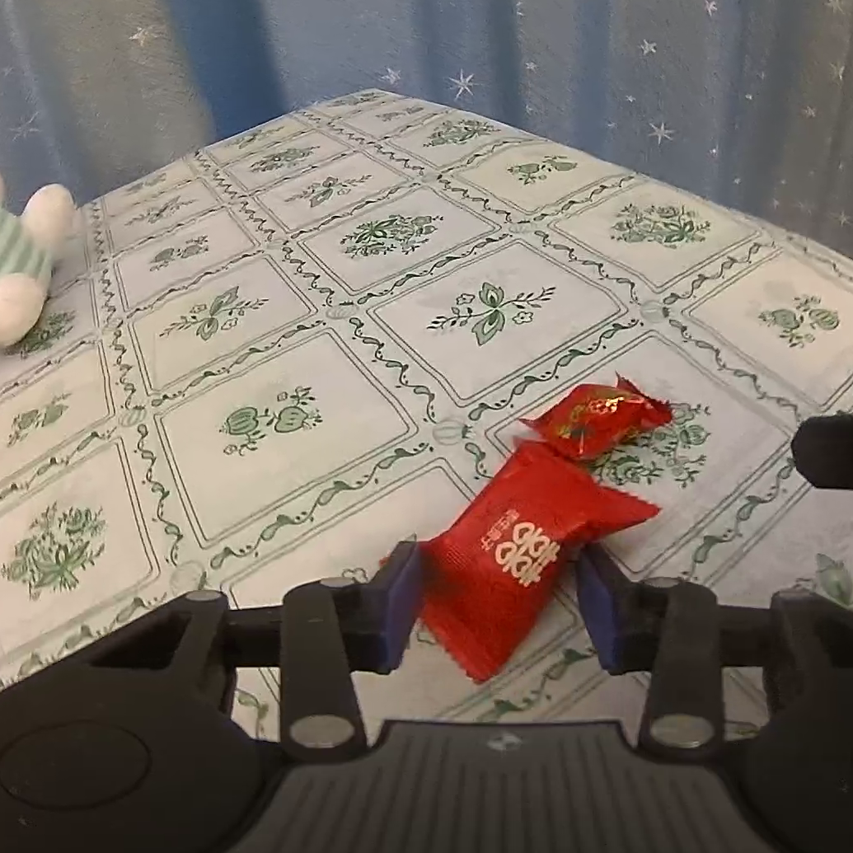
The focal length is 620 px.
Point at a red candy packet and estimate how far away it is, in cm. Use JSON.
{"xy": [494, 567], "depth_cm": 14.9}
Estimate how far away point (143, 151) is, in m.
0.439
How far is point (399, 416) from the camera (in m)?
0.215
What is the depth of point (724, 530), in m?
0.177
